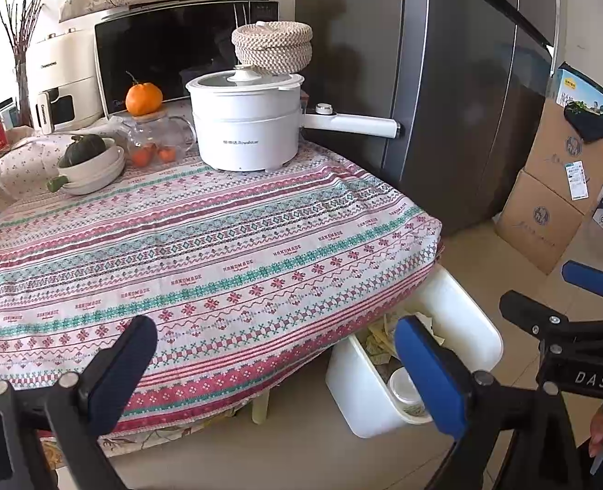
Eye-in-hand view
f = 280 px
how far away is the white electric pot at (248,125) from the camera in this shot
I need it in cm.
45.7
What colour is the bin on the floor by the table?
The bin is white.
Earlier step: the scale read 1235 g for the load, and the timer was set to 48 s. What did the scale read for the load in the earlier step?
The scale read 1235 g.
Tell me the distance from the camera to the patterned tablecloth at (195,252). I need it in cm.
37.7
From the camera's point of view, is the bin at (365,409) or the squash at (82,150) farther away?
squash
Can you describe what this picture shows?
Gripper arms reach in towards a table with a patterned cloth, on which sit a long-handled pot, a glass jar and some bowls, with a bin below the table edge and cardboard boxes to the right.
